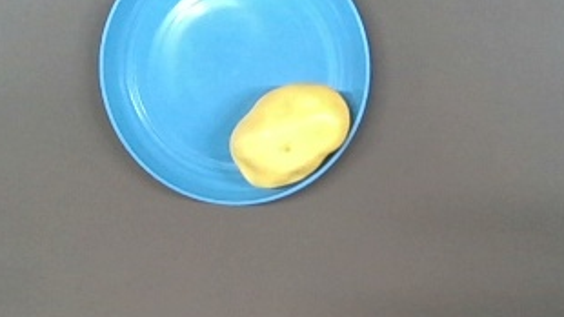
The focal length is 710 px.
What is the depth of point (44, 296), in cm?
58.4
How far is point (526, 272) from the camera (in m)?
0.577
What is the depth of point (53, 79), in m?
0.544
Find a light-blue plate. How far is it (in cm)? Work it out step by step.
Position in the image: (226, 19)
Edge pixels: (100, 68), (370, 68)
Apparent span = 370 − 100 = 270 px
Real span ≈ 20.1 cm
Distance = focal length × real span / apparent span = 710 × 20.1 / 270 = 52.9 cm
